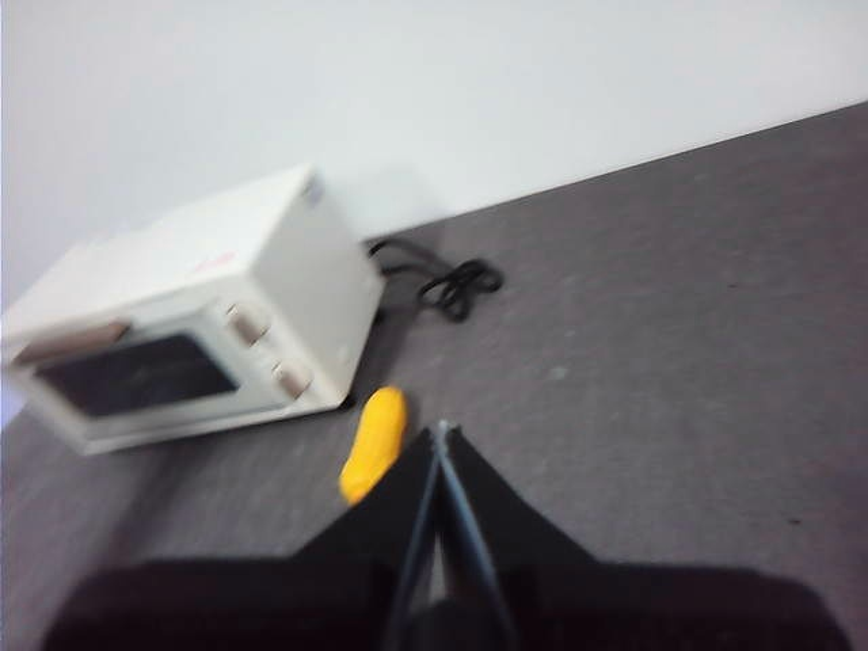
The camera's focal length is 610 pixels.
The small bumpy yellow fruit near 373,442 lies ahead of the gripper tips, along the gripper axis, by 13.8 in.
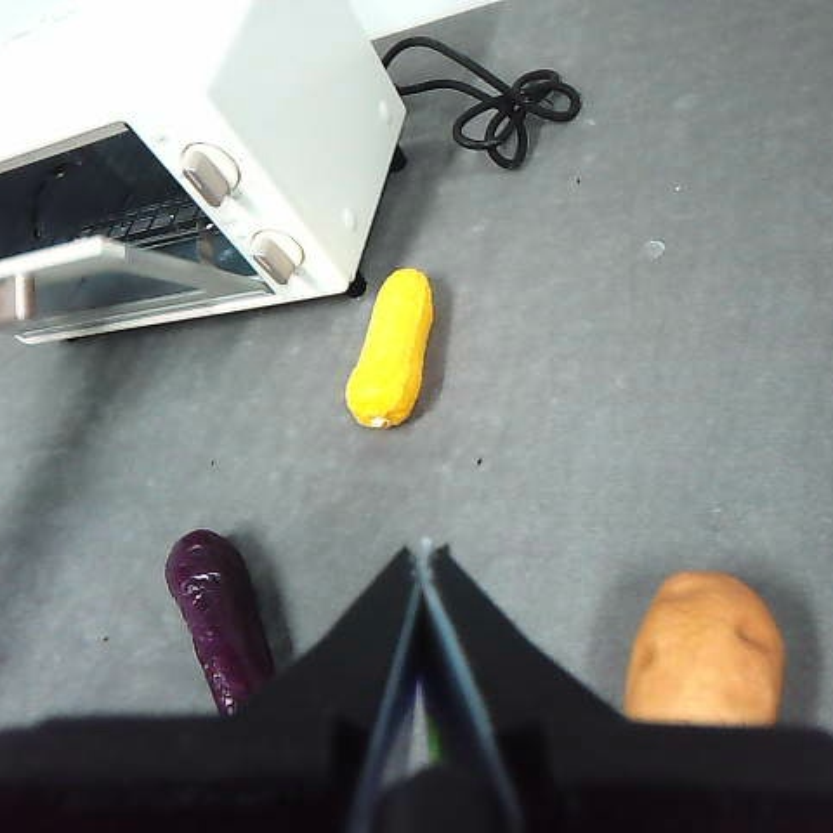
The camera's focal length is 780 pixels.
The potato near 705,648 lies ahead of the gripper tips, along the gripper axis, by 5.4 in.
